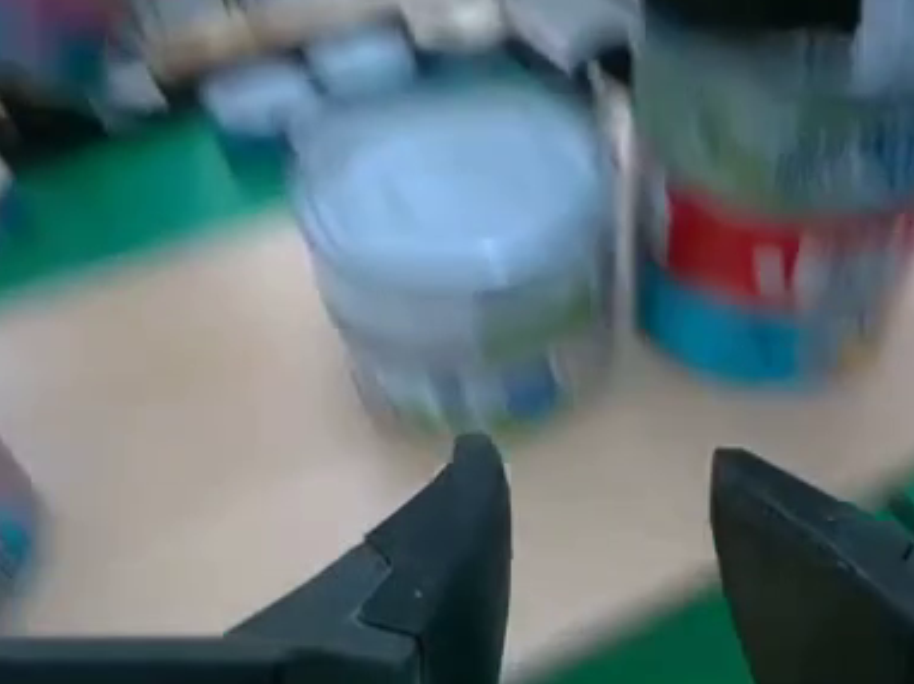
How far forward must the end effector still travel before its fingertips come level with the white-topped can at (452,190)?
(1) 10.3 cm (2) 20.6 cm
(1) 10.3 cm
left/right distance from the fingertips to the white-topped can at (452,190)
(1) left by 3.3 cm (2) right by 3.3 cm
(1) left by 3.3 cm
